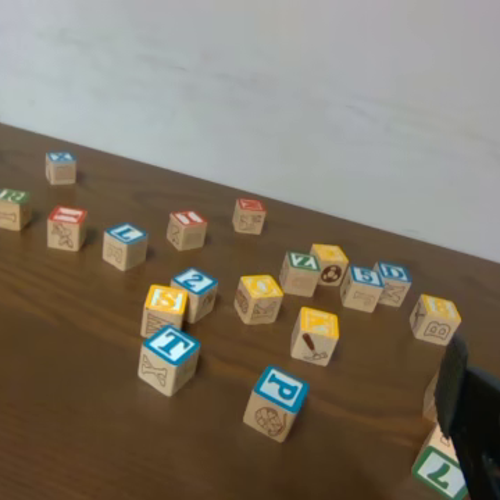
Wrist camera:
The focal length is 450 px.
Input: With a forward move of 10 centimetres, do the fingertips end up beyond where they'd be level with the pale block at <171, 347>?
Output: no
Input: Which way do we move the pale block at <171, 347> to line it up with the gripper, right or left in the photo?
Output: right
